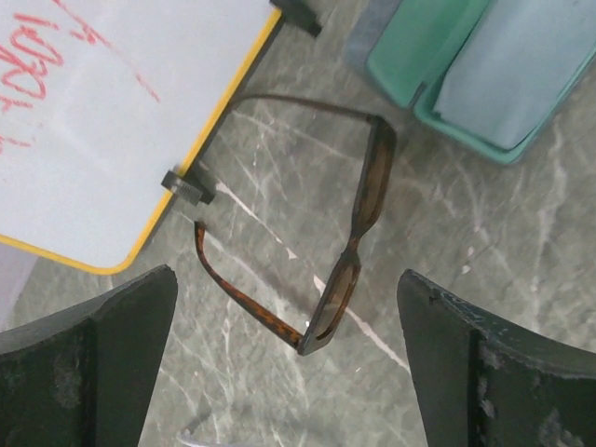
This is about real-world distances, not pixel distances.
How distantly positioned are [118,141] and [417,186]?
0.697 feet

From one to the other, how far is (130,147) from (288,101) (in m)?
0.121

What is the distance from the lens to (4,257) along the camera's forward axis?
0.434 metres

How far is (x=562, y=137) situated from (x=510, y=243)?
0.062 metres

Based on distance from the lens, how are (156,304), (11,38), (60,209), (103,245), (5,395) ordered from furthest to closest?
(103,245), (60,209), (11,38), (156,304), (5,395)

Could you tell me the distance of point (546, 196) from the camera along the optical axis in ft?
0.698

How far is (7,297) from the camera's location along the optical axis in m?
0.469

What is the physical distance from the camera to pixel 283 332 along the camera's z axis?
25.2 cm

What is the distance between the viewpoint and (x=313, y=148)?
0.285 meters

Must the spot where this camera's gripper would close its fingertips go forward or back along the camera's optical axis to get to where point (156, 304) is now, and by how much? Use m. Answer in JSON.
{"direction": "back", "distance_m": 0.022}

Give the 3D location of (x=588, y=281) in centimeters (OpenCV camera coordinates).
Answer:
(14.8, 3.0, 20.2)

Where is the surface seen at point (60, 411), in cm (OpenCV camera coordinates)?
(-4.6, 3.6, 7.7)

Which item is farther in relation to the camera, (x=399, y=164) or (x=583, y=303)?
(x=399, y=164)

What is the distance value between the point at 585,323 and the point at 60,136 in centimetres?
34.1

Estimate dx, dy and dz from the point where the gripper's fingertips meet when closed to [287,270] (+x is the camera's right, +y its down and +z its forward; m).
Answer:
(-0.003, 0.015, 0.141)

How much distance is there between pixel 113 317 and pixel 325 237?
0.624 ft

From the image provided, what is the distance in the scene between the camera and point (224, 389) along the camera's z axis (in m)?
0.312

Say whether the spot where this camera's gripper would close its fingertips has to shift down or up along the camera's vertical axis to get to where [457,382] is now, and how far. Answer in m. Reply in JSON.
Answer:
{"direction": "down", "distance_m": 0.018}

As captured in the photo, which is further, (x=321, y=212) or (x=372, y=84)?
(x=321, y=212)

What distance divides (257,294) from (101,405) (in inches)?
8.27

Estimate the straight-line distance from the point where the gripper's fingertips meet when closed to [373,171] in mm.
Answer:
103

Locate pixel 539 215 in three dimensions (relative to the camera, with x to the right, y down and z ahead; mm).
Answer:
(130, -4, 214)

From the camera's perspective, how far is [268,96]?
0.283m

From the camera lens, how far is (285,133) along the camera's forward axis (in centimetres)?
29.7

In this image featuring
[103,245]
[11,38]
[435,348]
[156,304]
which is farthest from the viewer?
[103,245]

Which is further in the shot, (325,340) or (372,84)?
(325,340)

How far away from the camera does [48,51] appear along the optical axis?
255 mm
